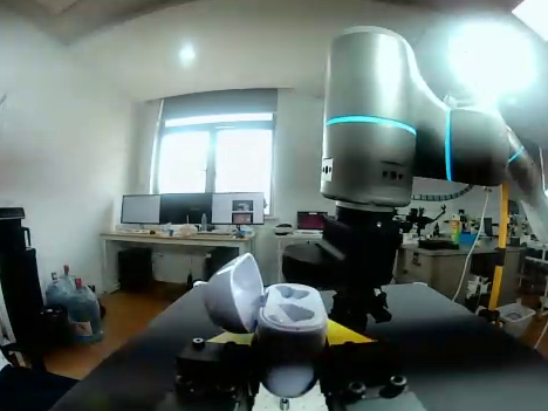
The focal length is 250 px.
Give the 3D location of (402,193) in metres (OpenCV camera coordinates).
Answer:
(0.115, -0.012, 0.201)

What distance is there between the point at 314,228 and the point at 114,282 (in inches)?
96.65

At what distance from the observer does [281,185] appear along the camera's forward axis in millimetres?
2877

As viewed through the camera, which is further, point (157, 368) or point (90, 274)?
point (90, 274)

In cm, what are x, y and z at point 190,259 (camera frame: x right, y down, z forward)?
(-102.8, 64.0, 283.8)

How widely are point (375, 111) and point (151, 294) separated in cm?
294.0

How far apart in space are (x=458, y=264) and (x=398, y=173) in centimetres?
159.5

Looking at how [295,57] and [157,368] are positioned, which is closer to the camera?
[157,368]

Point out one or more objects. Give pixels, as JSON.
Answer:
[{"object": "case", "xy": [289, 322]}]

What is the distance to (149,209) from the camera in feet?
8.435

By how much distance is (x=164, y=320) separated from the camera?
16.22 inches

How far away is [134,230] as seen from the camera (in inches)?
98.03

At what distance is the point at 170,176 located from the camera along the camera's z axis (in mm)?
3049

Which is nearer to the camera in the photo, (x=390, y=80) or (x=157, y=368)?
(x=390, y=80)

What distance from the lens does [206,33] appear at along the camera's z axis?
1.809 m

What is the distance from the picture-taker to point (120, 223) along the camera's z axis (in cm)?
261.3

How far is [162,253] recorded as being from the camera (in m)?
2.873

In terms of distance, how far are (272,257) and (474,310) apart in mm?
2118
